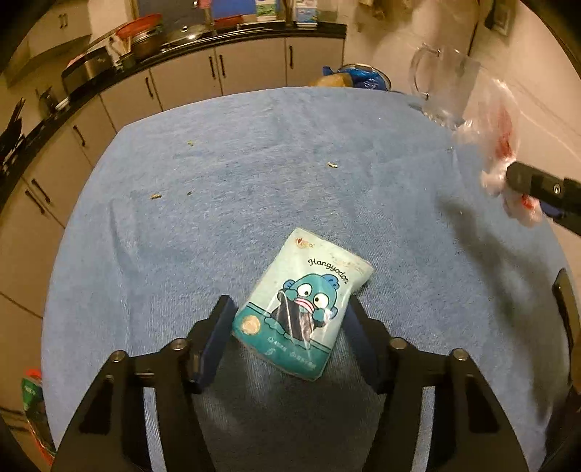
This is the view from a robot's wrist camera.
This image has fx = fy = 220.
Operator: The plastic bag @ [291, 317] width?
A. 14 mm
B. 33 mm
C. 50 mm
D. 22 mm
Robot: C
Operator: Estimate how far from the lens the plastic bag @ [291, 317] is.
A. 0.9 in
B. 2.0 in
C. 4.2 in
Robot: C
